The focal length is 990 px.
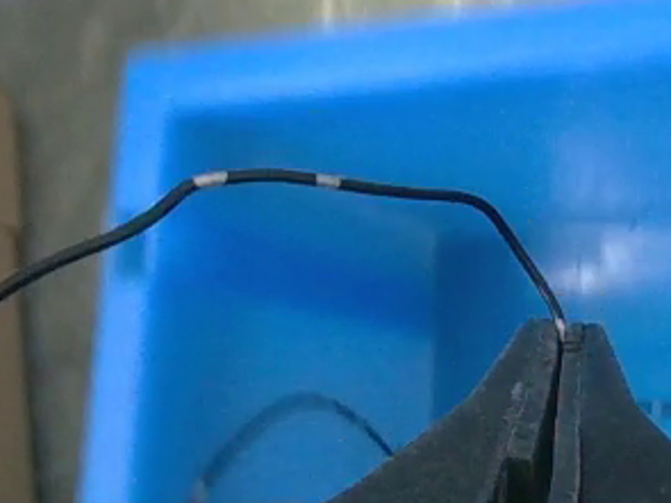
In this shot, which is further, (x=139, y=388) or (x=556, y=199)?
(x=556, y=199)

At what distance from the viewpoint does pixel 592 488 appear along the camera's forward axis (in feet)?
0.265

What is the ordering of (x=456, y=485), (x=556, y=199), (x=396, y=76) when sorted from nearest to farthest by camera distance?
1. (x=456, y=485)
2. (x=396, y=76)
3. (x=556, y=199)

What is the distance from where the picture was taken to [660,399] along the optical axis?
0.239m

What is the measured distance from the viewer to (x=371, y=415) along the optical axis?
0.244 m

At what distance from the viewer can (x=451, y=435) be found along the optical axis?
9.9 cm

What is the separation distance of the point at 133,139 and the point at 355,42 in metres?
0.047

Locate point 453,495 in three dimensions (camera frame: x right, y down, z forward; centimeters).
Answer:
(1.0, 2.0, 8.3)

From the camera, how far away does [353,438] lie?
0.237m

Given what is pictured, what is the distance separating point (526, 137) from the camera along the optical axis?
0.629 feet

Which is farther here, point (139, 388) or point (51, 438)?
point (51, 438)

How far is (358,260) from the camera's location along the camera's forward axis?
9.56 inches

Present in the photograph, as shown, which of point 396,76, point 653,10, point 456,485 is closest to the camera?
point 456,485

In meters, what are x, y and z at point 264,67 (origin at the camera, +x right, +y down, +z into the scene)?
(-0.012, -0.033, 0.184)

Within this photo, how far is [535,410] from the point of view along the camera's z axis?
104mm

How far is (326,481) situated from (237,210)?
0.210 ft

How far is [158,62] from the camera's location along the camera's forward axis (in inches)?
7.72

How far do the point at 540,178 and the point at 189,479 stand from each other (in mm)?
94

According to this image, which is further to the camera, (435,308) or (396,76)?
(435,308)

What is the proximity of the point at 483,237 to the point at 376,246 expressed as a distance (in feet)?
0.120

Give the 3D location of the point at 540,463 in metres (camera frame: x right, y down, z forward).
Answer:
(0.019, 0.020, 0.091)

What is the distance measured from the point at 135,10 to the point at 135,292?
0.640 ft

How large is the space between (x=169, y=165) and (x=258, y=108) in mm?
19
